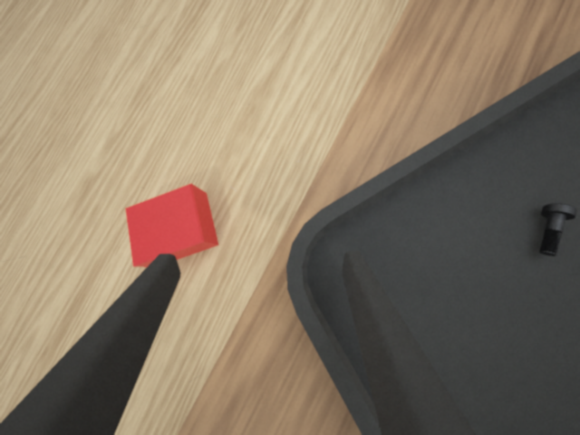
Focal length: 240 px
Distance from camera to the bolt at <555, 226>: does it exceed 10 in? Answer yes or no.
No.
Checking: how far is the block at <170, 225> from my camera right now in inches? Round it.
5 in.
Which has the lower depth value, pixel <447, 138> or pixel <88, 265>?
Pixel <447, 138>.
Not the pixel distance, the real one: how far is the bolt at <555, 226> from the block at <170, 225> in inches? Round it.
8 in.
Of pixel <430, 281> and pixel <78, 261>, which lies nearer to the camera?
Pixel <430, 281>.
For the log: distance between pixel <88, 265> and pixel <479, 25> in inches? Round it.
12 in.
Report the depth value at pixel <479, 25>. (in inches) Round it.
6 in.
What distance separates pixel <224, 343> from the camera in inches? Round it.
5 in.
